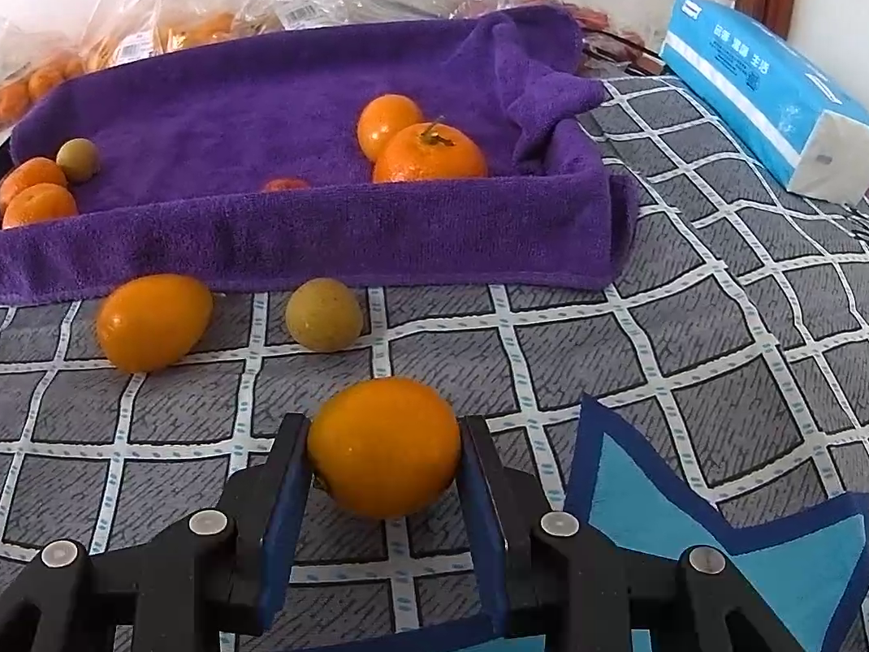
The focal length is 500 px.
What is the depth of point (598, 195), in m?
0.155
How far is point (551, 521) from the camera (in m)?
0.076
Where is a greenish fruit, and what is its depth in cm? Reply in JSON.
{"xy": [324, 314], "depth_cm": 15.0}
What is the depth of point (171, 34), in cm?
34.6
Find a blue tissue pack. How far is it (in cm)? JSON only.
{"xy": [773, 107], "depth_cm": 19.1}
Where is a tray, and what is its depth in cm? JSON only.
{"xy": [294, 245], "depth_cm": 16.6}
